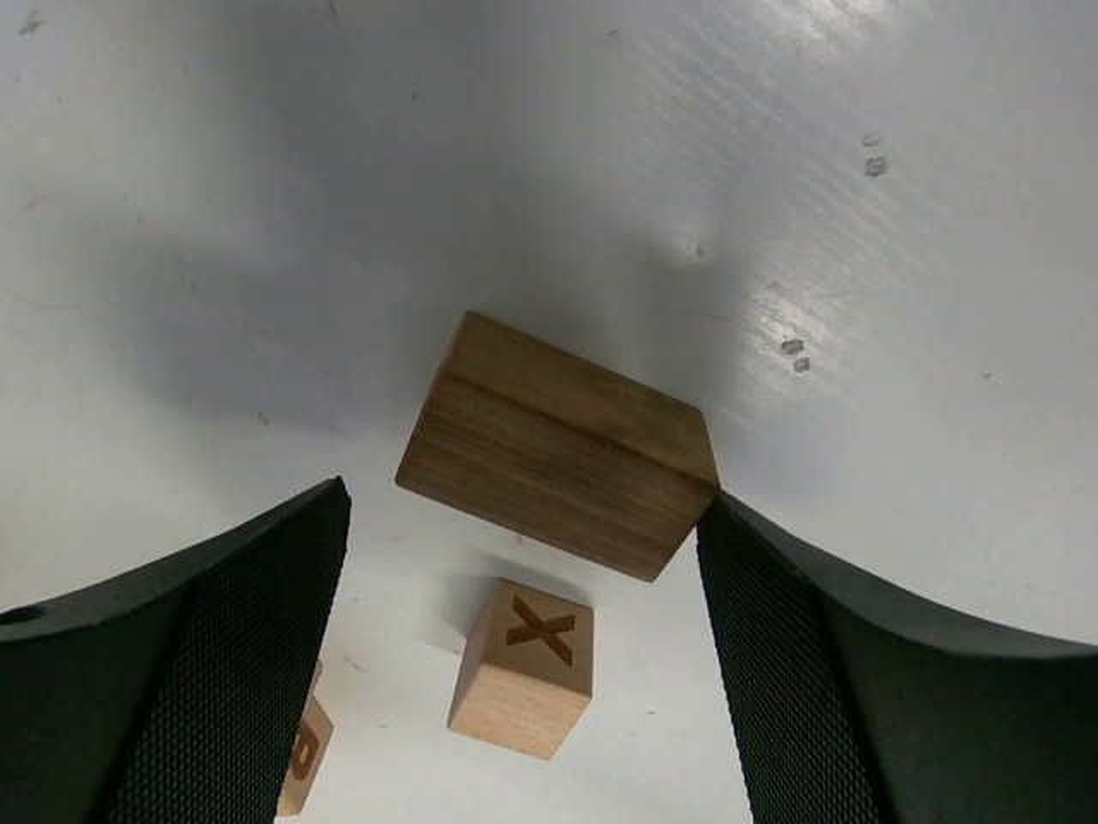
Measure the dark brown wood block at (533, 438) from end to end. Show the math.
Real size ≈ 5.8 cm
Opposite edges: (429, 396), (704, 509)
Size in the image = √((704 − 429)² + (509 − 396)²) = 297 px
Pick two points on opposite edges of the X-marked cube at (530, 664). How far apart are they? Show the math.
Real size ≈ 4.0 cm
Opposite edges: (506, 745), (551, 596)
Size in the image = √((551 − 506)² + (745 − 596)²) = 156 px
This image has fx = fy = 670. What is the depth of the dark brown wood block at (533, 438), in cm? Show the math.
Depth = focal length × real size / size in the image = 670 × 5.8 / 297 = 13.1 cm
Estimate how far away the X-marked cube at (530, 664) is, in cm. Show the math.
Depth = focal length × real size / size in the image = 670 × 4.0 / 156 = 17.2 cm
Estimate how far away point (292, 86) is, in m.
0.126
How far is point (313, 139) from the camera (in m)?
0.131
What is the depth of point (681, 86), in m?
0.122
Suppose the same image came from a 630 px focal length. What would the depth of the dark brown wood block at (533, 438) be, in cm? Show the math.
Depth = focal length × real size / size in the image = 630 × 5.8 / 297 = 12.3 cm
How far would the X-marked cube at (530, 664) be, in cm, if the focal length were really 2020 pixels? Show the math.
Depth = focal length × real size / size in the image = 2020 × 4.0 / 156 = 51.8 cm
